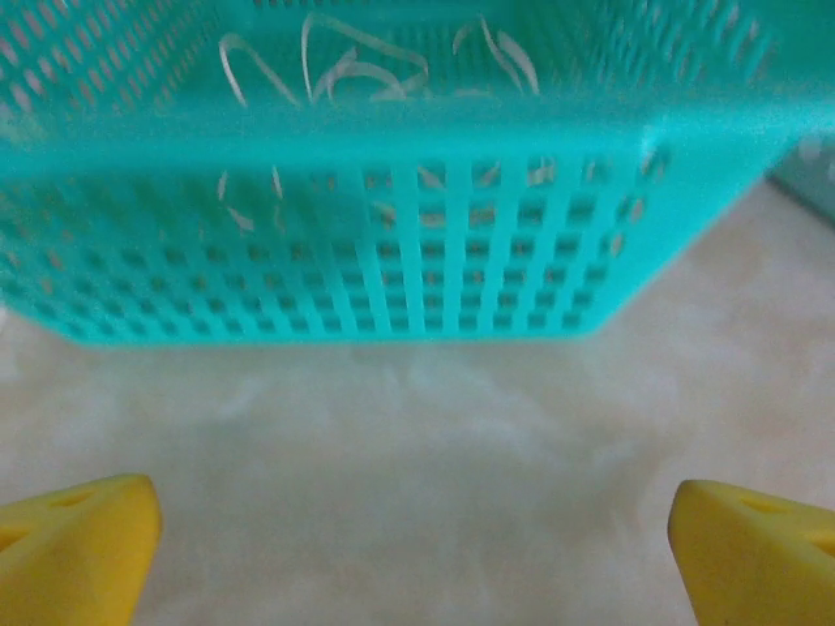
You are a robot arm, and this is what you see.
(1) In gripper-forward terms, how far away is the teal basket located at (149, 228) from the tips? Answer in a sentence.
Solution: Along the tool axis, the teal basket located at (149, 228) sits beyond the tool tip by 4.2 cm.
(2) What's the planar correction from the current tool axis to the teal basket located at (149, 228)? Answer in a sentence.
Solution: Lining up the fingers on the teal basket located at (149, 228) means moving them 5.9 cm left and 4.0 cm up.
